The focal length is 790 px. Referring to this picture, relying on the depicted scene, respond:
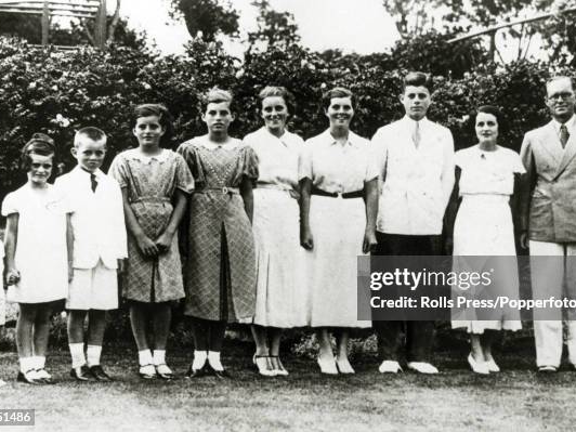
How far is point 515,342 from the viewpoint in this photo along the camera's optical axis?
5379 millimetres

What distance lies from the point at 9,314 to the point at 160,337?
183 centimetres

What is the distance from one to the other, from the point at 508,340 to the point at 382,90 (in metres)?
2.03

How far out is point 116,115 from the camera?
5508mm

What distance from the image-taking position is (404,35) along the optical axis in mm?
8563

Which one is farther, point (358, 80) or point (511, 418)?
point (358, 80)

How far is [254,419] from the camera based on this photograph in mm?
3314

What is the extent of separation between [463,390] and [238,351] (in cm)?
189

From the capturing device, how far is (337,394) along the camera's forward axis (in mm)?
3868

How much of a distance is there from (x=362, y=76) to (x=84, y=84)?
2.00 m

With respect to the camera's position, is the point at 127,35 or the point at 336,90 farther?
the point at 127,35

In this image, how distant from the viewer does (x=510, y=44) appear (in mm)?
9327

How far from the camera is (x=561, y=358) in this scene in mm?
4979

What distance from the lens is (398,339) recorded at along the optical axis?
15.3ft

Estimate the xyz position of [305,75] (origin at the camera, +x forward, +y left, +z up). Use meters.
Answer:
(5.67, -0.13, 1.02)

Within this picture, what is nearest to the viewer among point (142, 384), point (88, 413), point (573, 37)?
point (88, 413)

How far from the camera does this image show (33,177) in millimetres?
4083

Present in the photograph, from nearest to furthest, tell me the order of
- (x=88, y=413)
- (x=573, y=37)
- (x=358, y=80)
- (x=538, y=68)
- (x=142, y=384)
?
(x=88, y=413) < (x=142, y=384) < (x=358, y=80) < (x=538, y=68) < (x=573, y=37)

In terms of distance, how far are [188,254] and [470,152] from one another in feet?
5.92

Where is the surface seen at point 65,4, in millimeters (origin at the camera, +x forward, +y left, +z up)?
(7084, 2000, 1898)

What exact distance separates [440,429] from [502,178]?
188 centimetres

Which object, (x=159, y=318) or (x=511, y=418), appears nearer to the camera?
(x=511, y=418)

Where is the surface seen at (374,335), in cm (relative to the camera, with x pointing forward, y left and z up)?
(540, -59, -82)
